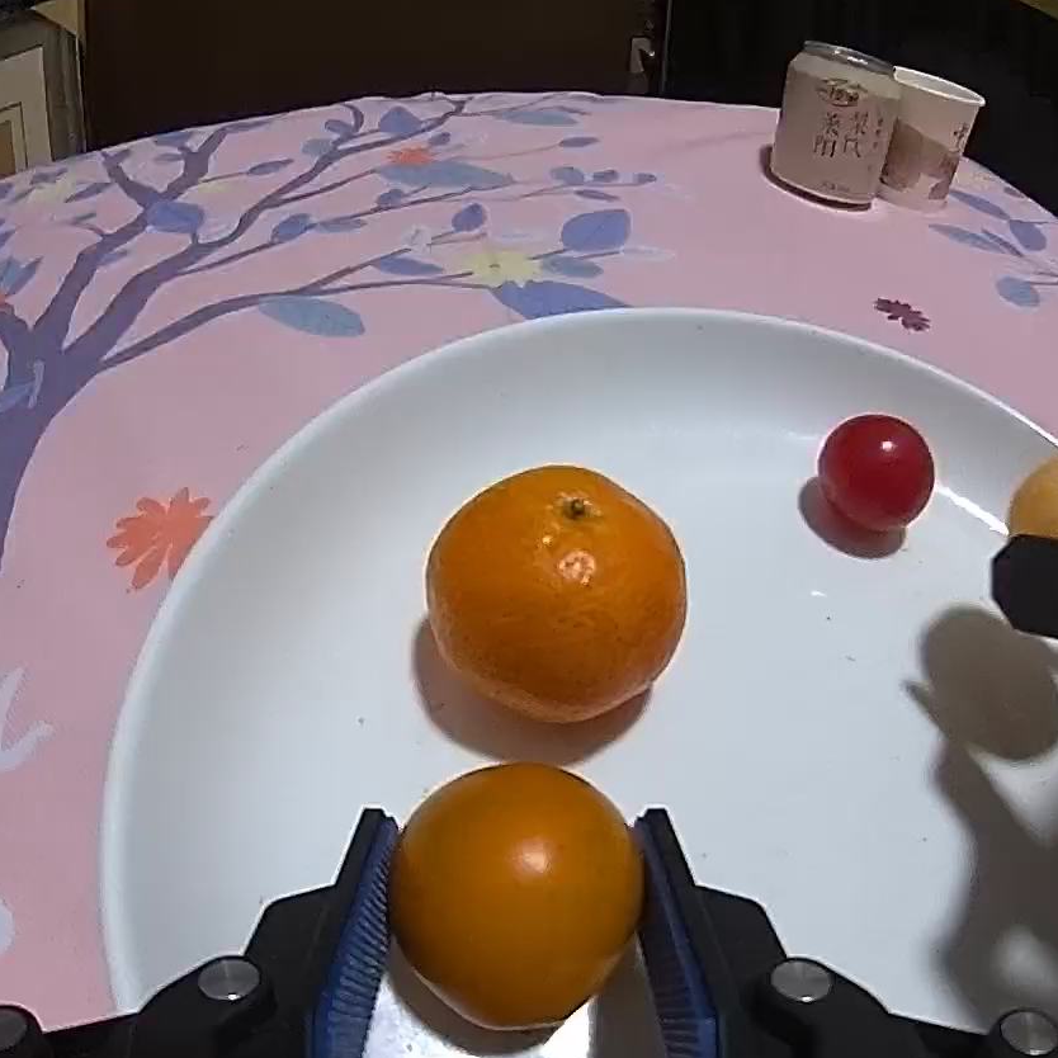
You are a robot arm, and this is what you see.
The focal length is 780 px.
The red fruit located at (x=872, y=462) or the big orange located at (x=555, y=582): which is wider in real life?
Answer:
big orange
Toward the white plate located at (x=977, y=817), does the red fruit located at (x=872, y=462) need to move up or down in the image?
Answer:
down
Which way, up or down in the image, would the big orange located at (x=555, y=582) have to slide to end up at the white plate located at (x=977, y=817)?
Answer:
down
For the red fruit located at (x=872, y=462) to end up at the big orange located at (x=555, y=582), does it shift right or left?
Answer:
left
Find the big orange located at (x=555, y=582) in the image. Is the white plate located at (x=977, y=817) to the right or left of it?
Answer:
right
